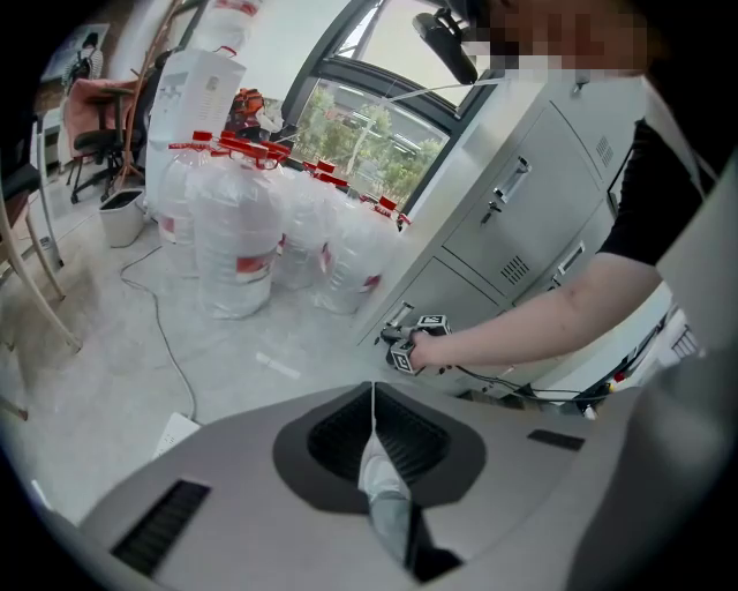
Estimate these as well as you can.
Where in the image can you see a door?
461,294

